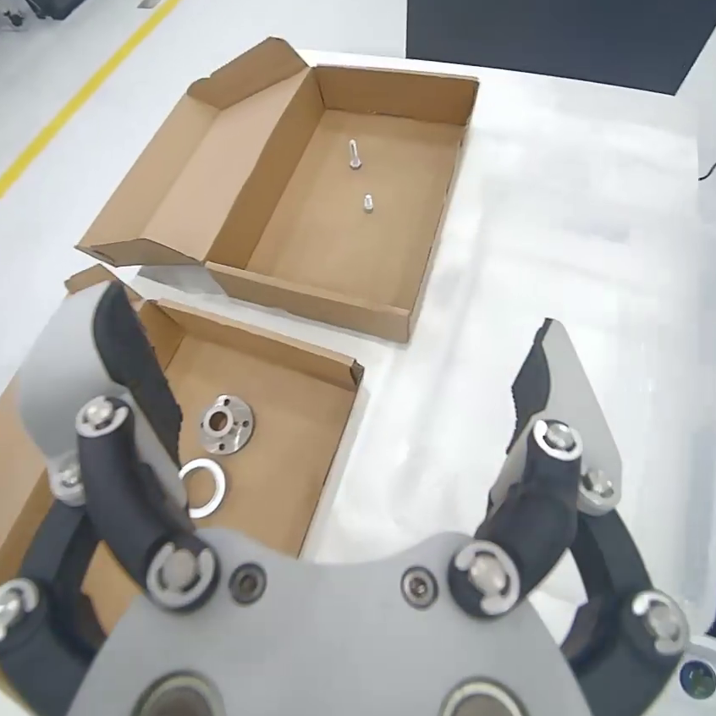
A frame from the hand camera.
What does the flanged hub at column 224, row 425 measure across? 5.6 cm.
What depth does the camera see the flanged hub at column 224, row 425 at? 38.6 cm.
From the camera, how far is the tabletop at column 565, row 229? 43.6 cm.
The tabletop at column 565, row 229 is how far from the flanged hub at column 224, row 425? 41.2 cm.
